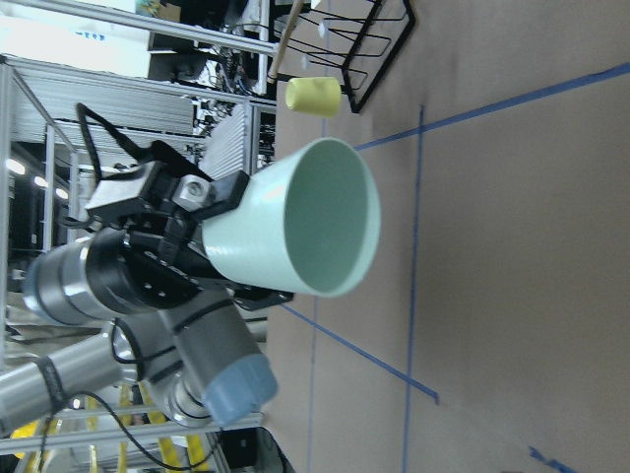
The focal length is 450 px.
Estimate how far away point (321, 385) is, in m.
1.058
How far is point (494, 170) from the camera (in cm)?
57.1
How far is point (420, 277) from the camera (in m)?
0.710
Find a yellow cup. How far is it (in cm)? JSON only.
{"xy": [316, 96], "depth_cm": 82.1}
